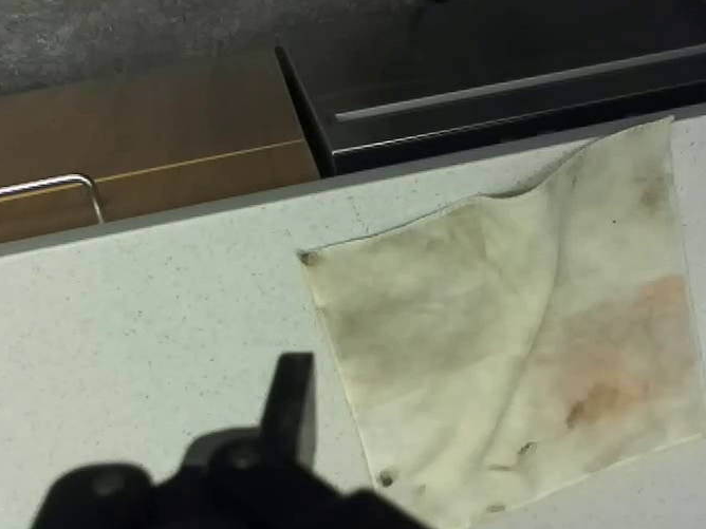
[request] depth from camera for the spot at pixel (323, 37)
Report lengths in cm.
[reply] The spot at pixel (323, 37) appears at a camera distance of 119.1 cm.
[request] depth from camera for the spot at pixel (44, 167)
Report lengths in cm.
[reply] The spot at pixel (44, 167) appears at a camera distance of 77.6 cm.
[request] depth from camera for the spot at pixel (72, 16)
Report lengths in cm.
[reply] The spot at pixel (72, 16) appears at a camera distance of 131.5 cm.
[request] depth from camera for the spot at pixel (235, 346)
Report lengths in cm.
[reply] The spot at pixel (235, 346) appears at a camera distance of 56.4 cm.
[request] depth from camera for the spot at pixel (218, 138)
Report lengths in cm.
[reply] The spot at pixel (218, 138) appears at a camera distance of 77.2 cm.
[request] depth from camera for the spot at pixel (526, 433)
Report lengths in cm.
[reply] The spot at pixel (526, 433) appears at a camera distance of 62.5 cm.
